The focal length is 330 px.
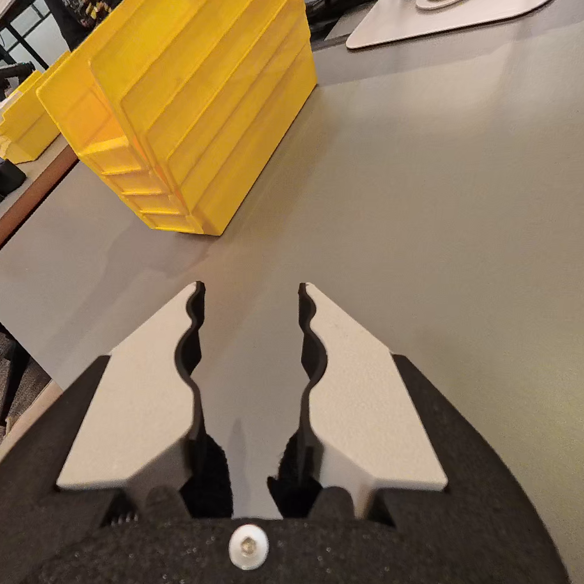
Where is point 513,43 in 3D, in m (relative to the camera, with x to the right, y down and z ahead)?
(0.202, -0.228, 0.355)

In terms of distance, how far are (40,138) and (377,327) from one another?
0.98 meters

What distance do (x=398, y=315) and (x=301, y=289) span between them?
0.12 m

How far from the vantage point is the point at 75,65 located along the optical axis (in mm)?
301

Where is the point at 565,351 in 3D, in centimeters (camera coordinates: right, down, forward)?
(14.2, 3.3, 19.1)

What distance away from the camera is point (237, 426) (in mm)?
231

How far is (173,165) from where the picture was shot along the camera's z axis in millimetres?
294

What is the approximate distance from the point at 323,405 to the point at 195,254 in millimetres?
321

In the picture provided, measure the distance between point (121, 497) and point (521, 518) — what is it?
71mm

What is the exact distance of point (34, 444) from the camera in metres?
0.06

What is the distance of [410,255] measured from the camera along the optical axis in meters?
0.26

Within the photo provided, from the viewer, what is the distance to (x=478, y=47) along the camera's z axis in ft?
1.23

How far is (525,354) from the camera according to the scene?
19.7 cm

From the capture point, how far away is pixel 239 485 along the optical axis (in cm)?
20.6

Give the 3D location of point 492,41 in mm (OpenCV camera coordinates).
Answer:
(191, -242, 371)

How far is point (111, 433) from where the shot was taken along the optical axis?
65 millimetres

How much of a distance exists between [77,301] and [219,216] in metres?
0.23

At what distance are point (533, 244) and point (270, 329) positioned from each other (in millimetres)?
184
